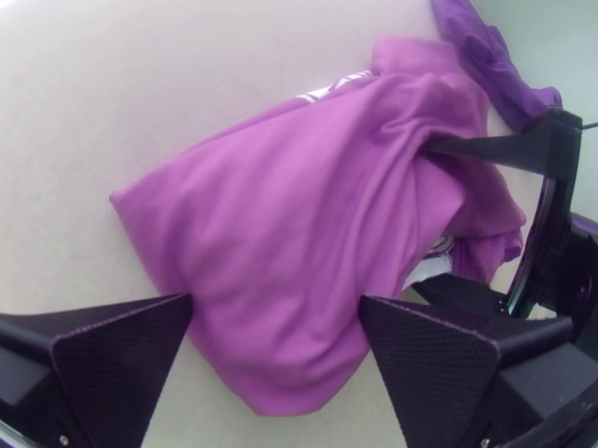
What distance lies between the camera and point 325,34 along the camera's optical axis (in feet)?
0.595

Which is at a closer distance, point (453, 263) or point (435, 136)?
point (435, 136)

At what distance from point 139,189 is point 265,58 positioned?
0.367ft

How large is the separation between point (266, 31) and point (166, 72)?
0.074 meters

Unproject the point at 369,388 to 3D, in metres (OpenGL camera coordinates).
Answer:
(0.050, -0.111, -0.167)

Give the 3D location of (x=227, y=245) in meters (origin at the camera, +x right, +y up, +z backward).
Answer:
(-0.026, -0.008, -0.102)

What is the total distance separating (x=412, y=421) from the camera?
0.221 feet

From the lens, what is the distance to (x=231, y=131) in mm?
132

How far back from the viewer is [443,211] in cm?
13.6

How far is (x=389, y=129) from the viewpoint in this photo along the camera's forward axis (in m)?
0.134

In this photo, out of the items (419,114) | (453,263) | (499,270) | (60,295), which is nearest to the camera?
(60,295)

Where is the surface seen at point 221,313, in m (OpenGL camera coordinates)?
(-0.030, -0.035, -0.106)

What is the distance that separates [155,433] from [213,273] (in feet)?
0.309

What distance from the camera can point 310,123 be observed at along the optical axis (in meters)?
0.120

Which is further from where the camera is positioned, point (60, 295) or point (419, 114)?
point (419, 114)

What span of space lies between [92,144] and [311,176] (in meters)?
0.101

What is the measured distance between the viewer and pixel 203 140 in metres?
0.130

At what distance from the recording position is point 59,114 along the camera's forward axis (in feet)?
0.310

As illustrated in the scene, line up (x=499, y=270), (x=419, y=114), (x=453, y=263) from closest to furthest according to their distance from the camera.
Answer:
(x=419, y=114)
(x=453, y=263)
(x=499, y=270)

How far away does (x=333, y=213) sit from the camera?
11.7 cm

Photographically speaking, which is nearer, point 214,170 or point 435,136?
point 214,170

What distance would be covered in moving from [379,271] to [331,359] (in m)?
0.044

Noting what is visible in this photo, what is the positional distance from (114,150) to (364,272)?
125 mm
